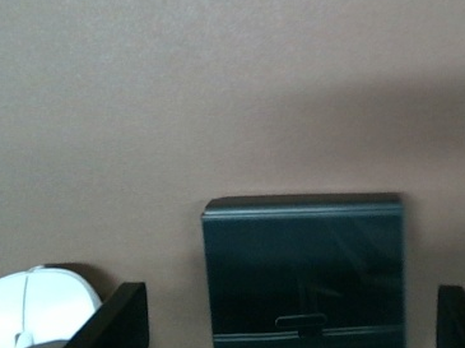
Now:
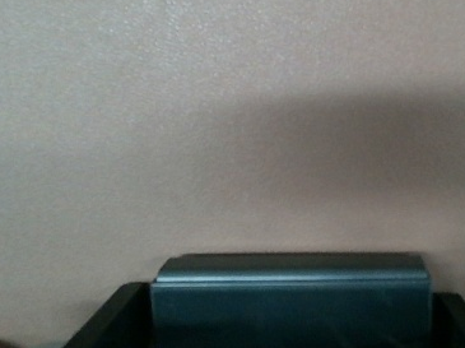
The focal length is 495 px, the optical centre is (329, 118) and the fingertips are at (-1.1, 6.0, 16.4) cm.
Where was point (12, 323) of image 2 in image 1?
[94, 251]
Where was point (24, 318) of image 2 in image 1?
[104, 247]
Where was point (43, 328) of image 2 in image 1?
[119, 254]
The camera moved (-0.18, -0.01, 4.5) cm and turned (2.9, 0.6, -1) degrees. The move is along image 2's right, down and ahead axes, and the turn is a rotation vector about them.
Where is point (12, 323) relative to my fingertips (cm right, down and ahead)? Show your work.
Match in image 1: (94, 251)
Lens distortion: small
With the camera's turn undone = (94, 251) rotated by (-2.9, -0.6, 1) degrees = (81, 275)
Shift in x = 81 - 12 = 69 px
Pixels from centre = 81 - 329 = -248 px
Depth = (focal length * move right - pixels from centre * move ahead) / shift = (495 * (-0.18) - (-248) * 4.5) / 69 = (-89.1 - (-1116)) / 69 = 1026.9 / 69 = 14.9 cm
Right of the camera: about -9.7 cm
Down from the camera: about 6.3 cm
From the fingertips = (right, down, depth) - fingertips = (-9.7, 6.3, 14.9) - (-1.1, 6.0, 16.4) = (-8.6, 0.3, -1.5) cm
Between the fingers? no
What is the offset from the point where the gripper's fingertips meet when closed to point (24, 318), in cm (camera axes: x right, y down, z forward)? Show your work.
Match in image 1: (104, 247)
Lens distortion: small
With the camera's turn undone = (104, 247) rotated by (-2.9, -0.6, 1) degrees = (92, 271)
Shift in x = 92 - 24 = 68 px
Pixels from centre = 92 - 329 = -237 px
Depth = (focal length * move right - pixels from centre * move ahead) / shift = (495 * (-0.18) - (-237) * 4.5) / 68 = (-89.1 - (-1066.5)) / 68 = 977.4 / 68 = 14.4 cm
Right of the camera: about -9.0 cm
Down from the camera: about 5.9 cm
From the fingertips = (right, down, depth) - fingertips = (-9.0, 5.9, 14.4) - (-1.1, 6.0, 16.4) = (-7.9, -0.1, -2.0) cm
Between the fingers? no
